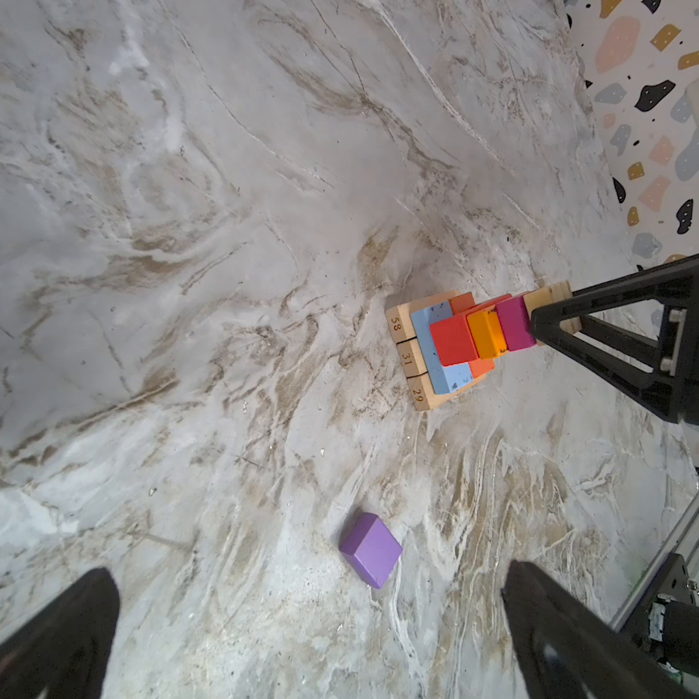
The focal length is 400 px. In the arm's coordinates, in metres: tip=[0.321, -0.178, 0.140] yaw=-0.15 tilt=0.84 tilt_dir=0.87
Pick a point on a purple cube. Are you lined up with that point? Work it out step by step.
Purple cube: pixel (369, 547)
Spot straight below the gripper: (181, 522)
Gap right in the picture: about 0.110 m
Gap up in the picture: about -0.020 m
Picture right, in the arm's axes = (cos(yaw), sin(yaw)) = (cos(-0.15), sin(-0.15)) = (0.989, -0.149)
Picture up, in the arm's axes = (-sin(yaw), cos(yaw)) = (0.149, 0.989)
Move = gap right * picture right + gap up * picture up = 0.110 * (0.989, -0.149) + (-0.020) * (0.149, 0.989) = (0.106, -0.036) m
Goal = tip + move = (0.321, -0.178) + (0.106, -0.036) = (0.427, -0.214) m
Distance to move = sqrt(0.106^2 + (-0.036)^2) = 0.112 m
Lined up (within 0.02 m)? 0.112 >= 0.02, so no
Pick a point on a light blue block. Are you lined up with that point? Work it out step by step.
Light blue block: pixel (450, 380)
Spot straight below the gripper: (181, 522)
Gap right in the picture: about 0.176 m
Gap up in the picture: about 0.082 m
Picture right, in the arm's axes = (cos(yaw), sin(yaw)) = (cos(-0.15), sin(-0.15)) = (0.989, -0.149)
Picture up, in the arm's axes = (-sin(yaw), cos(yaw)) = (0.149, 0.989)
Move = gap right * picture right + gap up * picture up = 0.176 * (0.989, -0.149) + 0.082 * (0.149, 0.989) = (0.186, 0.055) m
Goal = tip + move = (0.321, -0.178) + (0.186, 0.055) = (0.507, -0.123) m
Distance to move = sqrt(0.186^2 + 0.055^2) = 0.194 m
Lined up (within 0.02 m)? 0.194 >= 0.02, so no
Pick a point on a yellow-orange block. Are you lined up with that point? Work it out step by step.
Yellow-orange block: pixel (485, 326)
Spot straight below the gripper: (181, 522)
Gap right in the picture: about 0.161 m
Gap up in the picture: about 0.105 m
Picture right, in the arm's axes = (cos(yaw), sin(yaw)) = (cos(-0.15), sin(-0.15)) = (0.989, -0.149)
Picture up, in the arm's axes = (-sin(yaw), cos(yaw)) = (0.149, 0.989)
Move = gap right * picture right + gap up * picture up = 0.161 * (0.989, -0.149) + 0.105 * (0.149, 0.989) = (0.175, 0.080) m
Goal = tip + move = (0.321, -0.178) + (0.175, 0.080) = (0.496, -0.098) m
Distance to move = sqrt(0.175^2 + 0.080^2) = 0.192 m
Lined up (within 0.02 m)? 0.192 >= 0.02, so no
